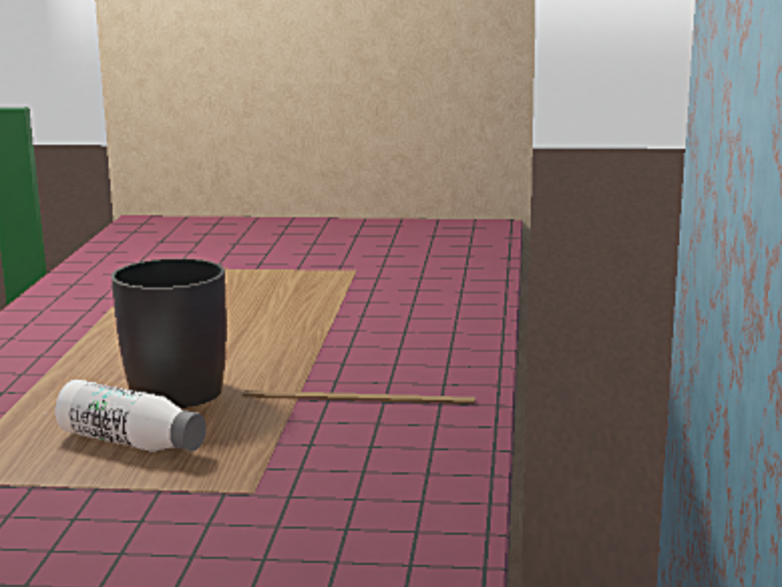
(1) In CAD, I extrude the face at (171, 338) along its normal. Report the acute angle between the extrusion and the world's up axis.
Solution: 87 deg
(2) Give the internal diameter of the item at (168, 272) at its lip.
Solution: 9.2 cm
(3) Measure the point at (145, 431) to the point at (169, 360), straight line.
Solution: 10.6 cm
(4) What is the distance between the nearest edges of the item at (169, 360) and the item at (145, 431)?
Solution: 4.5 cm
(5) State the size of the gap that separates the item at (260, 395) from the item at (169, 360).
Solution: 2.0 cm
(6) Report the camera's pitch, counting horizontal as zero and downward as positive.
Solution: 17 deg
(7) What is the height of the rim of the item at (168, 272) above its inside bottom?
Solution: 10.2 cm
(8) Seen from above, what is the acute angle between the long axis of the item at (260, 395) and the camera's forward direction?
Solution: 83 deg
